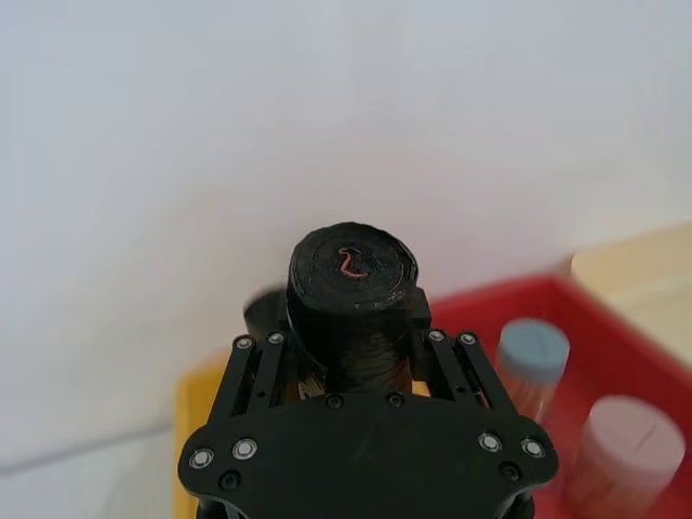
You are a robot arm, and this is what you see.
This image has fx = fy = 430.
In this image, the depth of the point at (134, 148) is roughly 26.2 cm.
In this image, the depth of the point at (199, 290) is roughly 32.2 cm.
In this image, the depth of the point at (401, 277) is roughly 14.3 cm.
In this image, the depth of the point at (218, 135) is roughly 28.0 cm.
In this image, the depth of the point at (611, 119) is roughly 39.9 cm.
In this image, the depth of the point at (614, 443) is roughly 23.5 cm.
